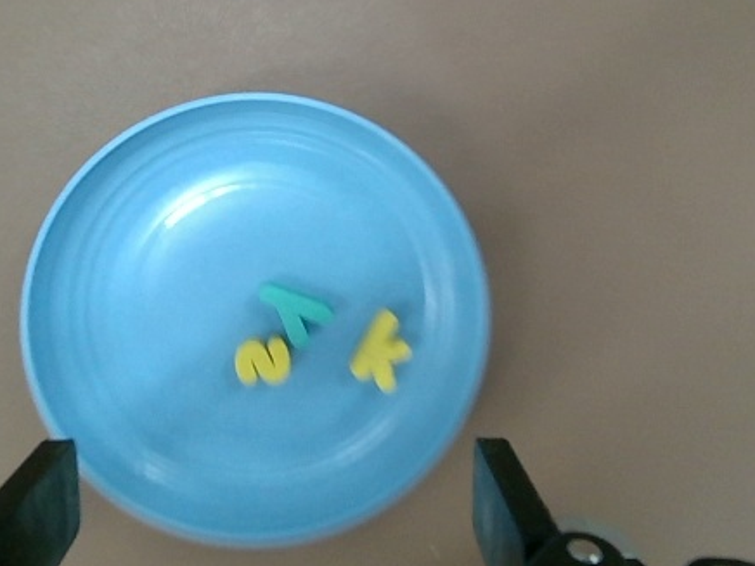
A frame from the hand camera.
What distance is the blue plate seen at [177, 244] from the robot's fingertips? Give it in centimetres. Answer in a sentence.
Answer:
The straight-line distance between the gripper tips and the blue plate seen at [177, 244] is 14.8 cm.
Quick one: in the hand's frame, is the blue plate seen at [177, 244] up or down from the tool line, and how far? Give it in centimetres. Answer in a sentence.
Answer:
The TCP, moving up or down in the tool frame to center on the blue plate seen at [177, 244], needs to go 3.1 cm up.
